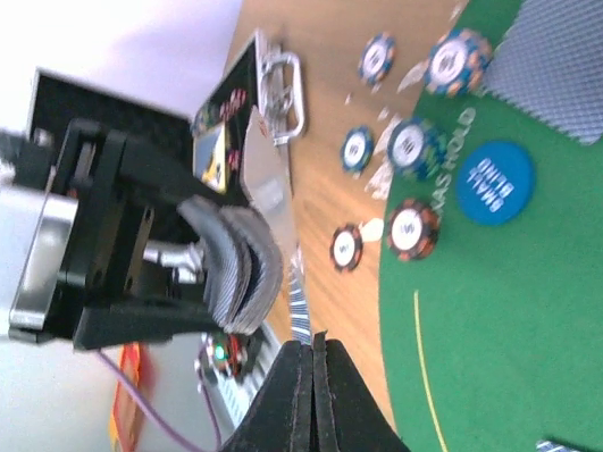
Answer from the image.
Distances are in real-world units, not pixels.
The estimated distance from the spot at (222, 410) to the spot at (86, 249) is 40 centimetres.
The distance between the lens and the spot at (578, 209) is 21 centimetres.
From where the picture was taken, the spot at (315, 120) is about 43 centimetres away.
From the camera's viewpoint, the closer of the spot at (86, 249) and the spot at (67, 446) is the spot at (86, 249).
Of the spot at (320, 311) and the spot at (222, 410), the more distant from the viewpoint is the spot at (222, 410).
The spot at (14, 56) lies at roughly 59 centimetres from the camera.
